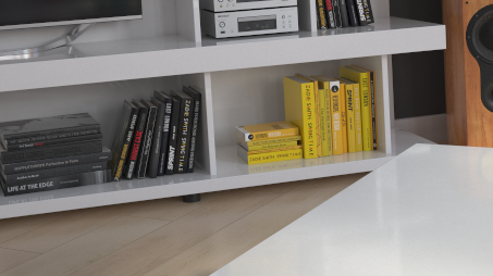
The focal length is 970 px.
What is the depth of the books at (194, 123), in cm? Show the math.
Opposite edges: (188, 86), (192, 172)
True span ≈ 28.7 cm
Span in pixels = sqrt((192 - 188)^2 + (172 - 86)^2) = 86 px
Depth = focal length * true span / span in pixels = 970 * 28.7 / 86 = 323.7 cm
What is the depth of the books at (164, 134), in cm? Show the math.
Opposite edges: (162, 91), (165, 173)
True span ≈ 27.2 cm
Span in pixels = sqrt((165 - 162)^2 + (173 - 91)^2) = 82 px
Depth = focal length * true span / span in pixels = 970 * 27.2 / 82 = 321.8 cm
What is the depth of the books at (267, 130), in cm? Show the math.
Opposite edges: (236, 135), (298, 128)
True span ≈ 21.2 cm
Span in pixels = sqrt((298 - 236)^2 + (135 - 128)^2) = 62 px
Depth = focal length * true span / span in pixels = 970 * 21.2 / 62 = 331.7 cm
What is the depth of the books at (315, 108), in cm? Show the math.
Opposite edges: (307, 74), (329, 152)
True span ≈ 27.8 cm
Span in pixels = sqrt((329 - 307)^2 + (152 - 74)^2) = 81 px
Depth = focal length * true span / span in pixels = 970 * 27.8 / 81 = 332.9 cm
